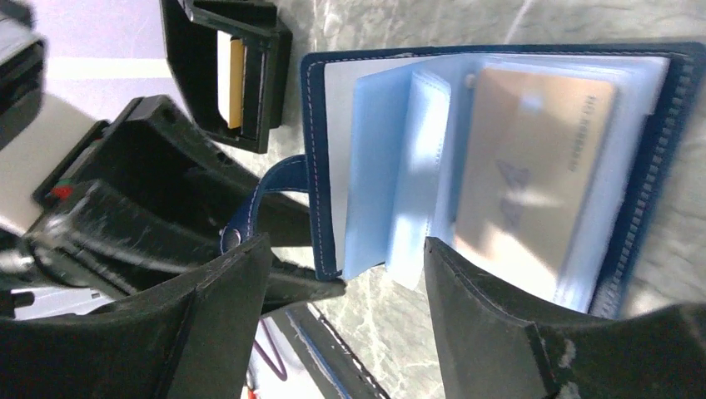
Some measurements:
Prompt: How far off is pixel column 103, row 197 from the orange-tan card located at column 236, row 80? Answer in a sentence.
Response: That's roughly 19.7 centimeters.

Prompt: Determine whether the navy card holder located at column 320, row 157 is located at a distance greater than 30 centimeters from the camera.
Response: nope

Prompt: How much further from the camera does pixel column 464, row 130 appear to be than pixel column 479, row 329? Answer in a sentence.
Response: It's 8.4 centimeters deeper.

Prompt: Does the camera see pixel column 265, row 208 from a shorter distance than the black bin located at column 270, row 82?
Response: yep

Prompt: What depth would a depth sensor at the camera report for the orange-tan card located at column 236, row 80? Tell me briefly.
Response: About 30.4 centimeters from the camera.

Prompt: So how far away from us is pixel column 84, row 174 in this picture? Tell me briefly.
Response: About 14.2 centimeters from the camera.

